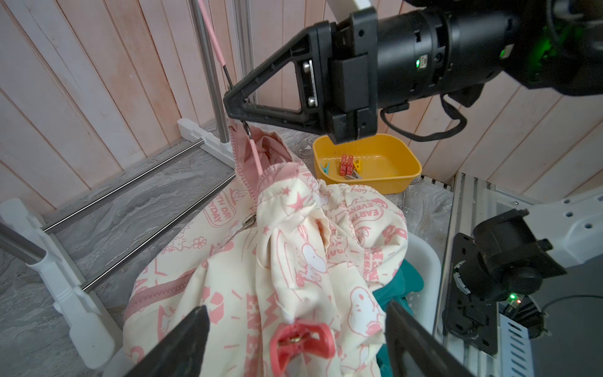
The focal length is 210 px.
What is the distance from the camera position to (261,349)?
0.134 m

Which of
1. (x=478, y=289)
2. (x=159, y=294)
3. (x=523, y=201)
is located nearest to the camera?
(x=159, y=294)

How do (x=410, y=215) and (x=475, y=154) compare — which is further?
(x=475, y=154)

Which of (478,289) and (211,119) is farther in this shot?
(211,119)

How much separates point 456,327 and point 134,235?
1.888 feet

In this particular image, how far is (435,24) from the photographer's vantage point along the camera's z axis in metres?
0.133

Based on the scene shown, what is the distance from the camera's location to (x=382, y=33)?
0.434ft

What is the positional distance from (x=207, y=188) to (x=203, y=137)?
143 mm

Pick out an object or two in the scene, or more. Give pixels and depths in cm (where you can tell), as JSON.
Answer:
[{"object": "cream pink-printed jacket", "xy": [293, 228], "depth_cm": 16.4}, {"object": "teal jacket", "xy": [401, 281], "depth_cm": 25.1}, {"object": "red-coral clothespin", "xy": [301, 339]}, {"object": "pink hanger", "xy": [213, 35]}, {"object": "yellow tray", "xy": [391, 183], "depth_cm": 47.1}]

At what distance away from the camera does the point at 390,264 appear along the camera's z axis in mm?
212

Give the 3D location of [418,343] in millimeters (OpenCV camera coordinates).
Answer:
(40, 47, 70)

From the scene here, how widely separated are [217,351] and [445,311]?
370 mm

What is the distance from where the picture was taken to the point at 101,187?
473mm

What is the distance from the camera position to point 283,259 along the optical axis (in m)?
0.149

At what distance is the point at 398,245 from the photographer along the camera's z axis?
0.211 metres

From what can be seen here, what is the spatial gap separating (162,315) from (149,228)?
0.969 ft

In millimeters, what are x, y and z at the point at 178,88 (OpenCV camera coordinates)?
(-325, -271, 584)

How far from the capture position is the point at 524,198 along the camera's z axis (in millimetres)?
526
